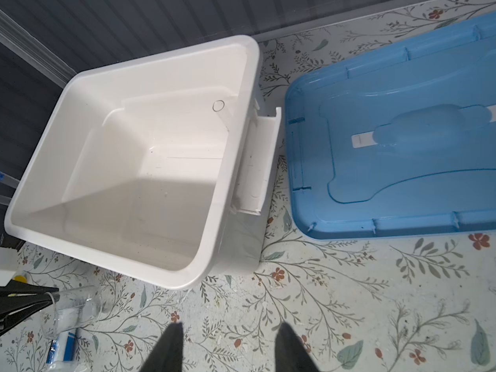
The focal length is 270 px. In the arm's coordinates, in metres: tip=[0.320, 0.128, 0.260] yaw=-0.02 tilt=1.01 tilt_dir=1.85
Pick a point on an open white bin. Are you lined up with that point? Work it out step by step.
Open white bin: pixel (69, 139)
Where the gripper would land, going straight down: (322, 331)
Offset right in the image ≈ -0.317 m
Offset up in the image ≈ 0.252 m
Image right, in the arm's axes = (cos(yaw), sin(yaw)) = (cos(-0.02), sin(-0.02)) = (1.000, -0.020)
Image up, in the arm's axes = (-sin(yaw), cos(yaw)) = (0.020, 1.000)
Move = offset right × image right + offset up × image up = -0.317 × (1.000, -0.020) + 0.252 × (0.020, 1.000) = (-0.312, 0.258) m
Goal = tip + move = (0.320, 0.128) + (-0.312, 0.258) = (0.008, 0.386) m
Length of the move = √((-0.312)² + 0.258²) = 0.405 m
Lined up (within 0.02 m)? 0.405 ≥ 0.02, so no
